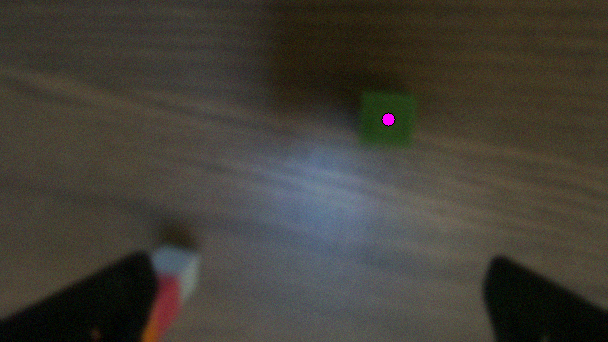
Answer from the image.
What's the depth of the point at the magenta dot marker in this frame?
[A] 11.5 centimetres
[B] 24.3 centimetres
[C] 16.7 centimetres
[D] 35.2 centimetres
C
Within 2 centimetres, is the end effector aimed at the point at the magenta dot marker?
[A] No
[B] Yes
A
